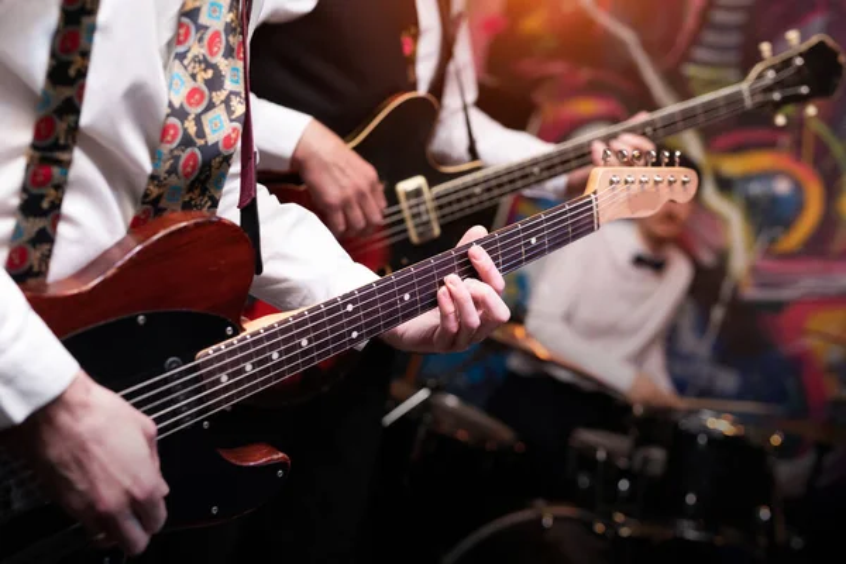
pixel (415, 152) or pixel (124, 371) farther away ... pixel (415, 152)
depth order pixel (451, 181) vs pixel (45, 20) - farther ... pixel (451, 181)
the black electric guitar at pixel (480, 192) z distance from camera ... 2.23 metres
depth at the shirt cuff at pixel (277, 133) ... 1.99 metres
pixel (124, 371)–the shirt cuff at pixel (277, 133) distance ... 0.52 metres
